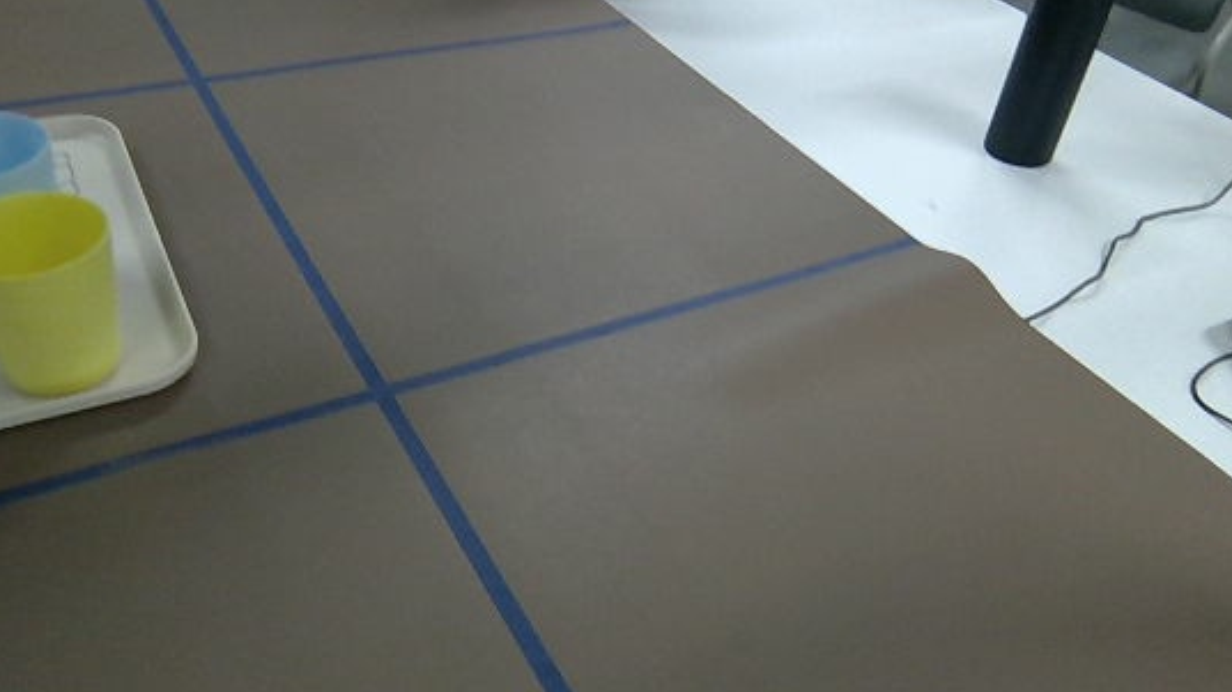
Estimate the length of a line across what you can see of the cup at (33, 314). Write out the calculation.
Actual span ≈ 10.3 cm
Edge pixels: (17, 193), (45, 396)
Span in pixels = √((45 − 17)² + (396 − 193)²) = 205 px
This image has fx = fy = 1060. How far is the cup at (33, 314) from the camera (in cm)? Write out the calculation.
Depth = focal length × actual span / span in pixels = 1060 × 10.3 / 205 = 53.3 cm
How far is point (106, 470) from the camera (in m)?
0.517
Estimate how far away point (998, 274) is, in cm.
92.7
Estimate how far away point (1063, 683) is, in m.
0.474
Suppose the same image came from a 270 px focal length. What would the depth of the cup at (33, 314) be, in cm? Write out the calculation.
Depth = focal length × actual span / span in pixels = 270 × 10.3 / 205 = 13.6 cm
